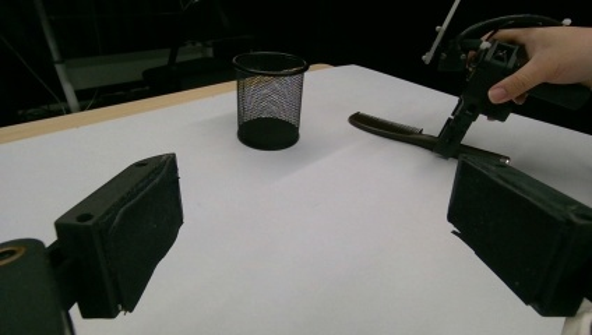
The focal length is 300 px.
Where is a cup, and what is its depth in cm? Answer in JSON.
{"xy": [272, 113], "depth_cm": 35.1}
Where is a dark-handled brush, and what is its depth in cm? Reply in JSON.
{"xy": [388, 129], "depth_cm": 43.5}
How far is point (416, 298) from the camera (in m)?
0.223
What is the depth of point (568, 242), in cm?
6.5
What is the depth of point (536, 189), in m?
0.076
